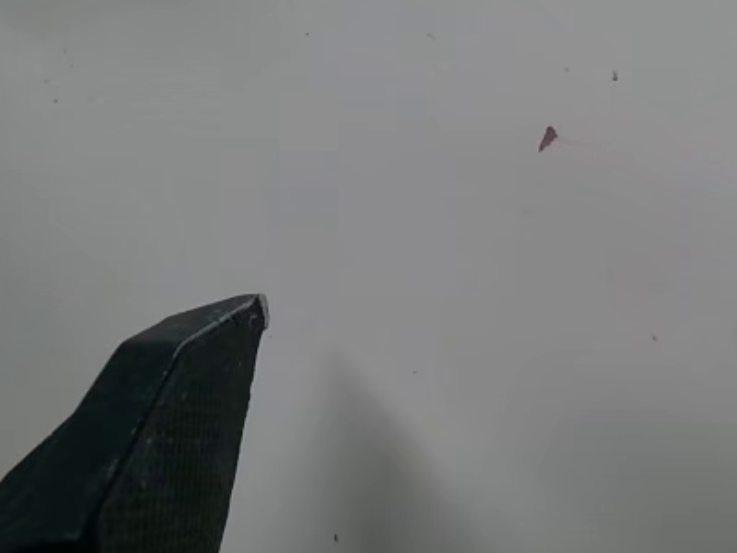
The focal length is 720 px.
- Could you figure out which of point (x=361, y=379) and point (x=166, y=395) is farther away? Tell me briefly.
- It would be point (x=361, y=379).
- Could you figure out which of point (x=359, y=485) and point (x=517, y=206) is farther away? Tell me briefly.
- It would be point (x=517, y=206).
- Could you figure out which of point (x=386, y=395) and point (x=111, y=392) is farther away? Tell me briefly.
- It would be point (x=386, y=395).
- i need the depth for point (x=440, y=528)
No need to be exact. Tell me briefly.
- Maybe 0.12 m.
